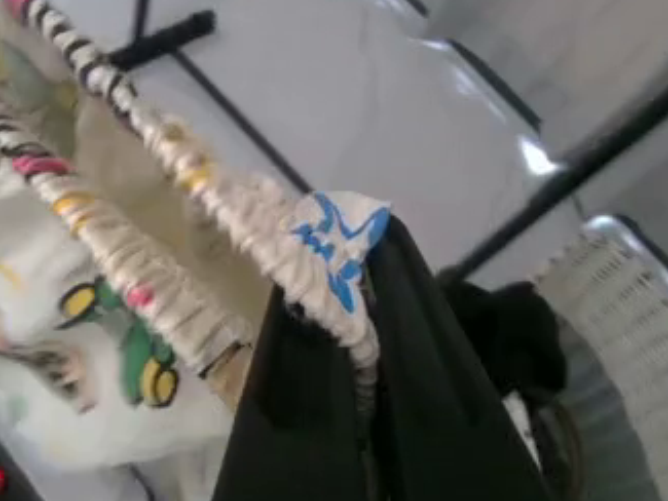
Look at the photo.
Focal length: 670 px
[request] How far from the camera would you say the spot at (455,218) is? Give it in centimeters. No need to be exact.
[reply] I'd estimate 138 cm.
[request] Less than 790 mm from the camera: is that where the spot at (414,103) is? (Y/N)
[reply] N
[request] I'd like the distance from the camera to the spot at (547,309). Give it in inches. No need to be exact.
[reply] Somewhere near 26 in.
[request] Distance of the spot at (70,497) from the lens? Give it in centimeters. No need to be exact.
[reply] I'd say 67 cm.
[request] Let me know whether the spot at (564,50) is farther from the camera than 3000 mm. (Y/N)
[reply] N
